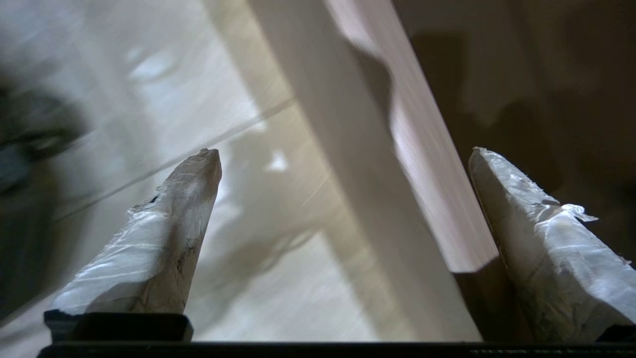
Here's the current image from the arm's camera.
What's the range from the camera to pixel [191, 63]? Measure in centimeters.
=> 50.2
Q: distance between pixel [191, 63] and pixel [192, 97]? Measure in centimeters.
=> 5.3
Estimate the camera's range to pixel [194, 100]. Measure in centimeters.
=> 50.2
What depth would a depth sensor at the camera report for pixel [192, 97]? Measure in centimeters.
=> 50.2
